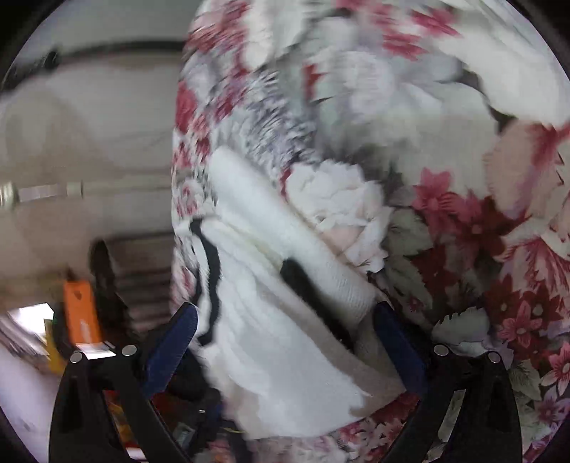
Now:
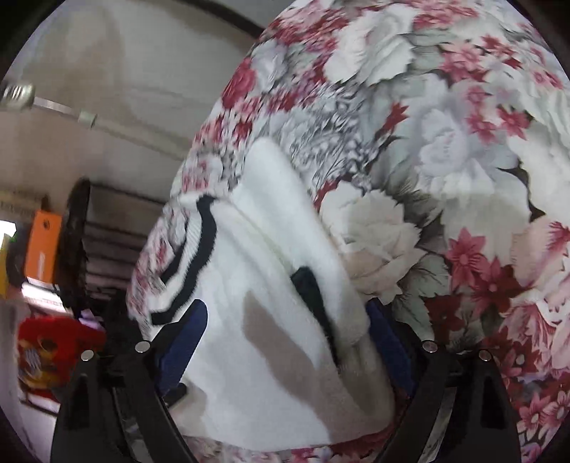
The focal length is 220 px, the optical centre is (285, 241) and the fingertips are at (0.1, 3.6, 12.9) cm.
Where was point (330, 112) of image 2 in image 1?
[262, 100]
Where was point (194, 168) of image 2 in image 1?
[180, 197]
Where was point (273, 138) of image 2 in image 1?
[228, 144]
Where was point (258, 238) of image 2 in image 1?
[243, 243]
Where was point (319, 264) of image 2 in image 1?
[302, 251]
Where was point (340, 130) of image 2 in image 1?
[276, 113]
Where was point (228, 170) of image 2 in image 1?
[207, 187]
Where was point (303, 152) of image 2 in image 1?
[256, 147]
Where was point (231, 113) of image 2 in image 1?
[188, 136]
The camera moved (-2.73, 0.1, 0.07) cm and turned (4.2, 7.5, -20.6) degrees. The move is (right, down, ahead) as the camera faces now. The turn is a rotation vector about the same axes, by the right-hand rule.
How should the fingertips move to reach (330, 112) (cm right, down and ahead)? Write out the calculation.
Same point in image 1: (262, 100)
Lens distortion: large, but it has little effect on this depth
Corrected for the turn = (262, 100) rotated by (-4.2, -7.5, 20.6) degrees = (282, 116)
Parallax in x = 282 - 330 = -48 px
Pixels from centre = 282 - 285 = -3 px
Depth = (focal length · move right - pixels from centre · move ahead) / parallax = (220 · (-2.73) - (-3) · 0.07) / (-48) = (-600.6 - (-0.21)) / (-48) = -600.39 / (-48) = 12.5 cm
Right of the camera ≈ 3.0 cm
Down from the camera ≈ -8.5 cm
Offset = (right, down, depth) - fingertips = (3.0, -8.5, 12.5) - (0.1, 3.6, 12.9) = (2.9, -12.1, -0.4) cm
Would closing now pinch that exact spot? no
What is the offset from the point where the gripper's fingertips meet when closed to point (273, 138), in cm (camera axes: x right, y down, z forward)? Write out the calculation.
Same point in image 1: (228, 144)
Lens distortion: small
Corrected for the turn = (228, 144) rotated by (-4.2, -7.5, 20.6) degrees = (235, 141)
Parallax in x = 235 - 273 = -38 px
Pixels from centre = 235 - 285 = -50 px
Depth = (focal length · move right - pixels from centre · move ahead) / parallax = (220 · (-2.73) - (-50) · 0.07) / (-38) = (-600.6 - (-3.5)) / (-38) = -597.1 / (-38) = 15.7 cm
Right of the camera ≈ -0.9 cm
Down from the camera ≈ -8.0 cm
Offset = (right, down, depth) - fingertips = (-0.9, -8.0, 15.7) - (0.1, 3.6, 12.9) = (-1.0, -11.6, 2.8) cm
Would closing now pinch that exact spot? no
